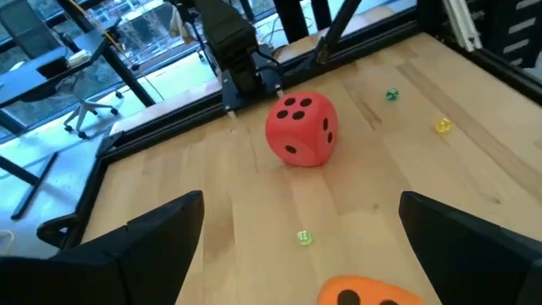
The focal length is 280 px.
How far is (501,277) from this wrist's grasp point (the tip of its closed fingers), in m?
0.064

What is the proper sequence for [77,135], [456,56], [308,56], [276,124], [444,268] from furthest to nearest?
[77,135] → [308,56] → [456,56] → [276,124] → [444,268]

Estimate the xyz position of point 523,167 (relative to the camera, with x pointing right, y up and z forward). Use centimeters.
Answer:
(29.9, -1.5, 32.3)

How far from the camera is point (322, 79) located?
58.2cm

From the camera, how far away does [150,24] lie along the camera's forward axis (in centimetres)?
273.4

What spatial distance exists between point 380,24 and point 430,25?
100 millimetres

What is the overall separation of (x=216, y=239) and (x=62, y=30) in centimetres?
300.0

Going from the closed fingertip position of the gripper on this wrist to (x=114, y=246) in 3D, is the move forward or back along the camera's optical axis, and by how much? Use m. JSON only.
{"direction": "back", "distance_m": 0.046}

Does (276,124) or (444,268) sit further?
(276,124)

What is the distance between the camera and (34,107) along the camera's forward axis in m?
3.249

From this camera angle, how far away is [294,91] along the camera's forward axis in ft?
1.929

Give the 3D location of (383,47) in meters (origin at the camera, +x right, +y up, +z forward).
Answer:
(0.235, 0.230, 0.582)

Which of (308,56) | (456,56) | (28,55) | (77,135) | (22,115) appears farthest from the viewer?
(22,115)

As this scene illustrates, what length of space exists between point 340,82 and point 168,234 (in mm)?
530

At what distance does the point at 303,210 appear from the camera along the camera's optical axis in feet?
1.255

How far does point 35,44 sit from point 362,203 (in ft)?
10.282

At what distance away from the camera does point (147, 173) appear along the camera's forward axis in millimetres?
565

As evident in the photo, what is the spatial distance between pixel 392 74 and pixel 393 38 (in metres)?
0.116

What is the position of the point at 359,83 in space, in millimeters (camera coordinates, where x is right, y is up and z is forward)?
(167, 139, 531)

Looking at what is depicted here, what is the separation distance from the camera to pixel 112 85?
3.308 metres

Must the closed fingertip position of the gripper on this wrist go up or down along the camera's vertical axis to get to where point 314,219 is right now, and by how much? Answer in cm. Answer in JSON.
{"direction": "down", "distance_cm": 6.7}

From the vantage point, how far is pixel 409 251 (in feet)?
0.994

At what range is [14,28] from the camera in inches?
89.36

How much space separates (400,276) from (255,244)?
180 millimetres

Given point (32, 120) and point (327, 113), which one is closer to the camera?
point (327, 113)

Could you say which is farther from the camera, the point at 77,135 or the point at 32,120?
the point at 32,120

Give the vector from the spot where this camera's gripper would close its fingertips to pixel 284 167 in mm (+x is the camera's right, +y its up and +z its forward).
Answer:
(8, -1, 340)
